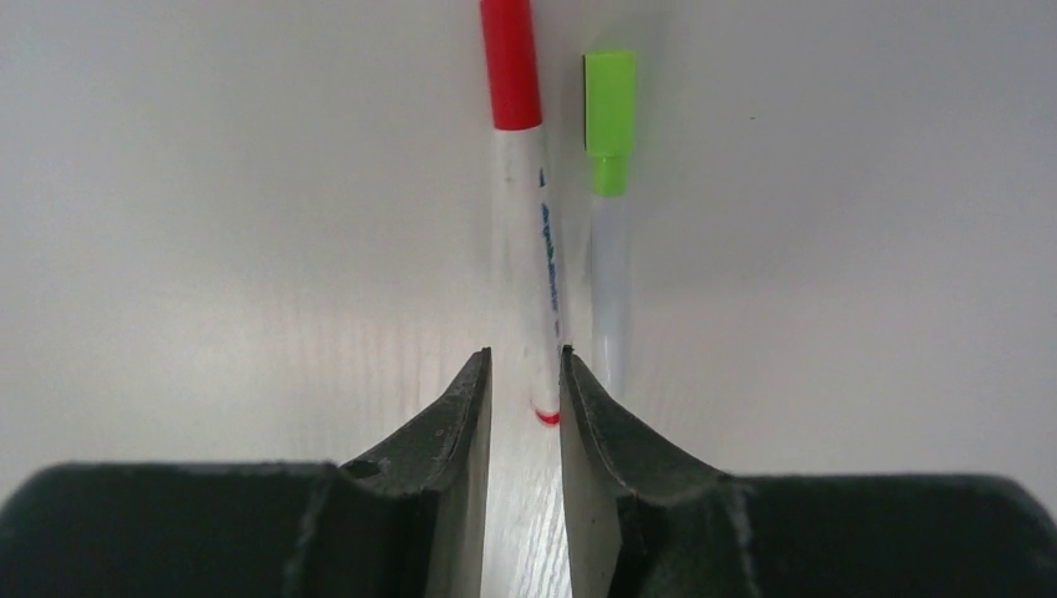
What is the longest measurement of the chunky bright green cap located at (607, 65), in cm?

4 cm.

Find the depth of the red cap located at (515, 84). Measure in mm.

133 mm.

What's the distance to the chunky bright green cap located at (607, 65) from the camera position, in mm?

127 mm.

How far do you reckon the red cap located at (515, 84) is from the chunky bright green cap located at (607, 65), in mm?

23 mm.

